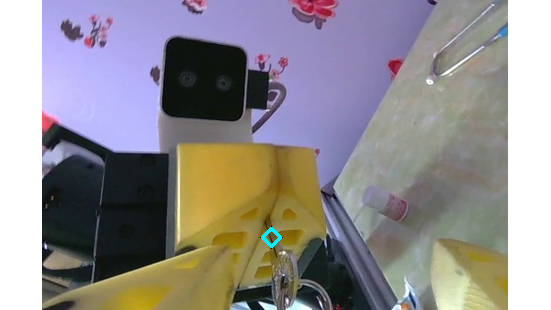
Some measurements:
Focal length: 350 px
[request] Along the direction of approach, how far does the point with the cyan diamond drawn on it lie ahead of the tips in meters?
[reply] Roughly 0.018 metres ahead of the tips.
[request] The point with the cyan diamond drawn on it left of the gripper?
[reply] yep
